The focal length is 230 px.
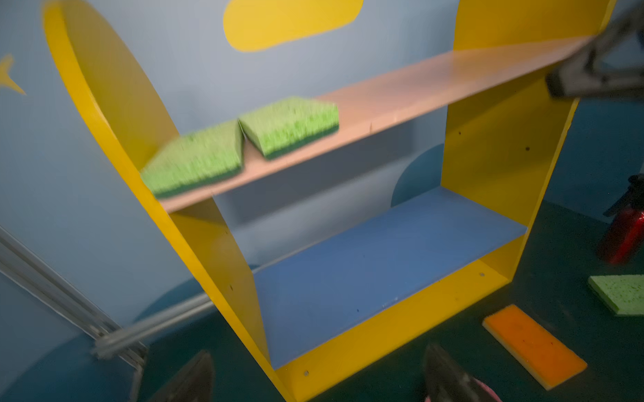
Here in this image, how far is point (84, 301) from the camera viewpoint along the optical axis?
17.63 inches

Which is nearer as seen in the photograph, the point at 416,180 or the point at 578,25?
the point at 578,25

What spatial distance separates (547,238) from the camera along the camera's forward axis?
1.881 feet

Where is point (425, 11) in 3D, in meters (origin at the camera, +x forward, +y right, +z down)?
(0.513, 0.207, -0.352)

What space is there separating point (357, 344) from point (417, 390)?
119 mm

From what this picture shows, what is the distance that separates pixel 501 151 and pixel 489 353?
1.093 feet

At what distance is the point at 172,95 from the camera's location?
0.406 metres

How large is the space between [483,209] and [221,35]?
56.8cm

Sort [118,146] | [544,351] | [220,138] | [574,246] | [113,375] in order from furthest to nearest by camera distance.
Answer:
[574,246] > [113,375] > [544,351] > [220,138] > [118,146]

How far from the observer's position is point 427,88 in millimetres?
266

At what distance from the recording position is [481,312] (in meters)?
0.455

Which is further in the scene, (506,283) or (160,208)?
(506,283)

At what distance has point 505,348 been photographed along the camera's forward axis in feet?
1.288

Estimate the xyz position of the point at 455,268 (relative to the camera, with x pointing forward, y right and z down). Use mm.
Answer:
(390, 226, 109)

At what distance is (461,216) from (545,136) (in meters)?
0.174

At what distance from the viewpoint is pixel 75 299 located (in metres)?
0.433

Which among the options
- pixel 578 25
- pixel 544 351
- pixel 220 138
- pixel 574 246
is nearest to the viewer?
pixel 220 138

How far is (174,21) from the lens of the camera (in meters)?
0.368

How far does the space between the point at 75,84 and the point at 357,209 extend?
1.860 ft

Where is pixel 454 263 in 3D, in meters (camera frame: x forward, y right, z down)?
(0.393, 0.226, 0.102)

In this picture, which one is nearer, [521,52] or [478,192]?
[521,52]

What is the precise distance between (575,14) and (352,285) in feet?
1.408

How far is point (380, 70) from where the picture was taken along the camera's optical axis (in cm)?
52.3
